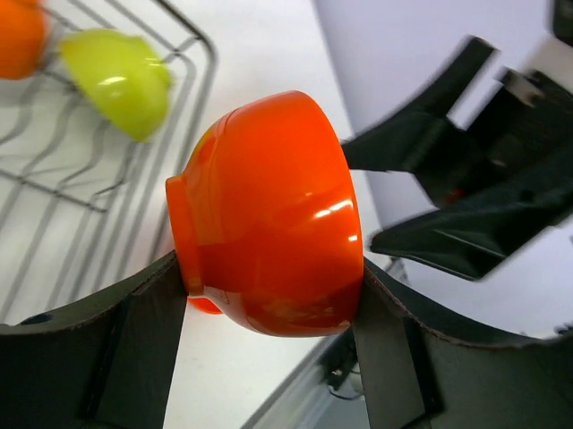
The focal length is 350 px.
range offset point column 414, row 172 behind point column 350, row 198 (inches) = 6.2
depth at point column 17, row 116 (inches) = 12.7
measured depth of point column 383, row 206 (inches) = 33.7
point column 241, row 189 observed depth (inches) = 4.6
estimated depth of point column 508, row 357 (inches) = 1.8
point column 539, row 384 depth from viewpoint (inches) = 1.7
